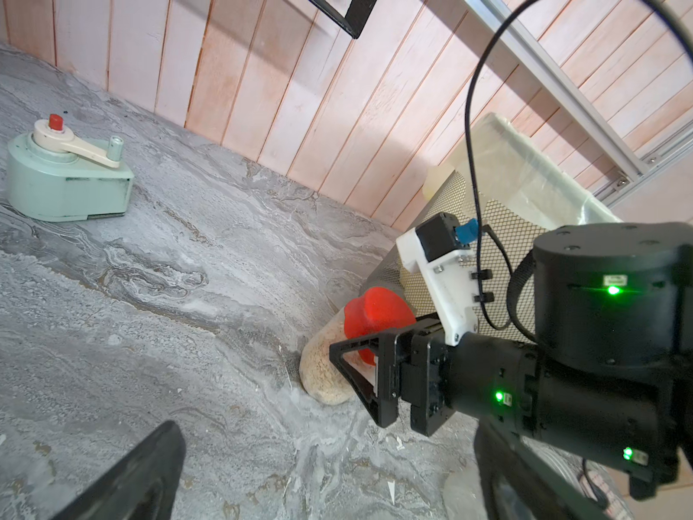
the worktop seen at (146, 316) distance to camera:
0.267 meters
the jar seen at (322, 373) distance to camera:
0.283 meters
point (604, 437) distance to camera:
0.138 meters
the bin seen at (514, 227) distance to camera:
0.274 meters
point (95, 61) distance to camera:
0.418 meters
point (410, 158) distance to camera:
0.640 meters
